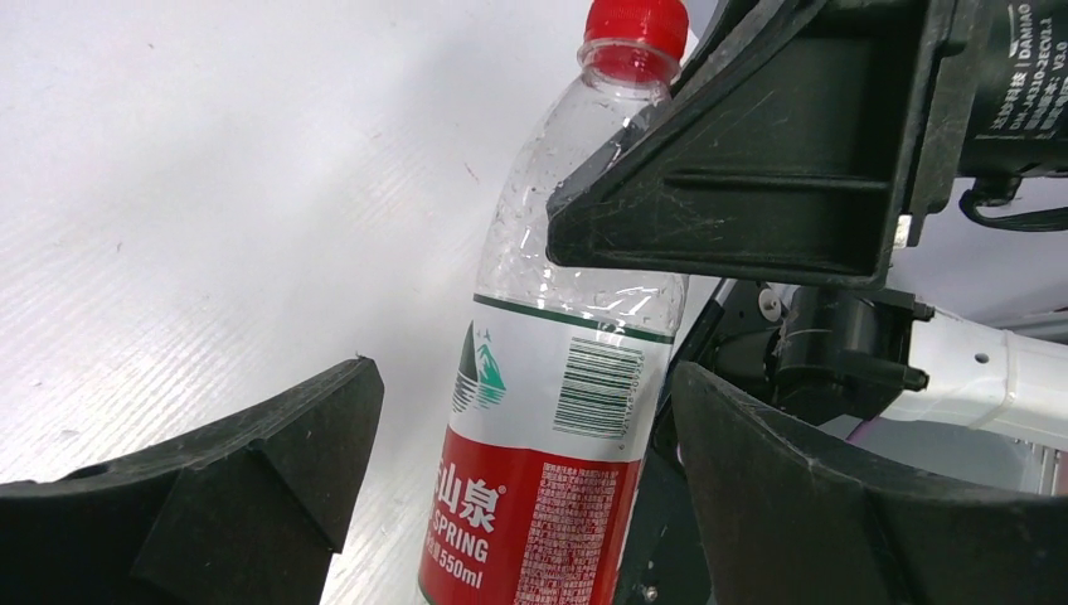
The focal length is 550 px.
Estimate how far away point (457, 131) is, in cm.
38.3
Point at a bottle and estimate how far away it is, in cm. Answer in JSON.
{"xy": [566, 356], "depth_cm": 14.0}
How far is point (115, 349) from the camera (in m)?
0.266
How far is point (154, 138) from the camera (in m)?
0.292
